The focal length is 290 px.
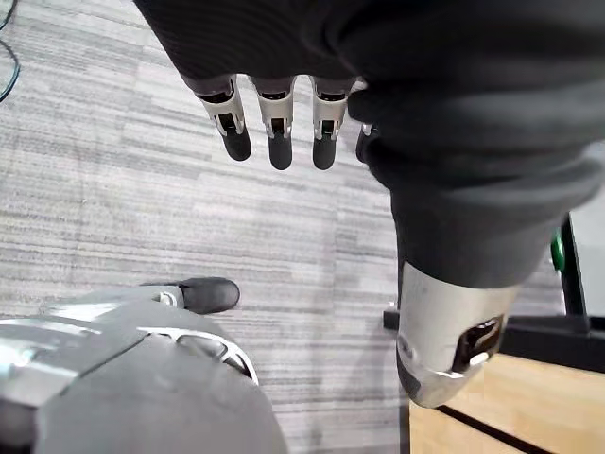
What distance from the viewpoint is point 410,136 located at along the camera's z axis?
0.06 metres

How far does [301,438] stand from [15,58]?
3.618 feet

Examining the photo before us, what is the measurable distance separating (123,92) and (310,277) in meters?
0.67

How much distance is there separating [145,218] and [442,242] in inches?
28.70

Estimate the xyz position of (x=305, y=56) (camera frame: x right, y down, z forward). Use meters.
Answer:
(-0.001, -0.049, 0.079)

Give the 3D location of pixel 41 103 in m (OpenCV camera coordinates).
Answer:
(-0.615, -0.300, 0.645)

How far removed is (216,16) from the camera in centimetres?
6.7

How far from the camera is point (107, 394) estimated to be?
0.14 metres

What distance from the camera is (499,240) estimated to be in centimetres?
6.9

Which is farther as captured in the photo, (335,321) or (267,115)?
(335,321)

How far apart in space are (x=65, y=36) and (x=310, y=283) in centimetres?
87.3

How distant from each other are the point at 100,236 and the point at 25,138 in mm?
270

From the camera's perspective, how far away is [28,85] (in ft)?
2.11

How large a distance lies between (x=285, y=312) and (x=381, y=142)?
0.69 metres

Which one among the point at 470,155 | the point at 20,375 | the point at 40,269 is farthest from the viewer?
the point at 40,269

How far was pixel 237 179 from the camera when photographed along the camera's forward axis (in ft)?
2.55

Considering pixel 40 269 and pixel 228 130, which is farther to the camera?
pixel 40 269

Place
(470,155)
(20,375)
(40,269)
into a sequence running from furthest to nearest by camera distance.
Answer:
(40,269), (20,375), (470,155)

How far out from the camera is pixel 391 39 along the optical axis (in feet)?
0.17

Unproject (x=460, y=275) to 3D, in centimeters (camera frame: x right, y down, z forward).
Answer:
(4.1, 1.1, 7.8)

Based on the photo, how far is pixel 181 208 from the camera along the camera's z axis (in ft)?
2.30

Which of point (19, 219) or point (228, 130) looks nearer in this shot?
point (228, 130)

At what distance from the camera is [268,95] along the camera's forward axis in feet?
0.45
